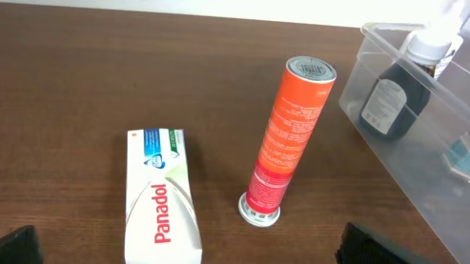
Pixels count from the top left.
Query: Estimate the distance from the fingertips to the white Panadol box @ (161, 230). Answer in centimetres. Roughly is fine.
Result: 12 centimetres.
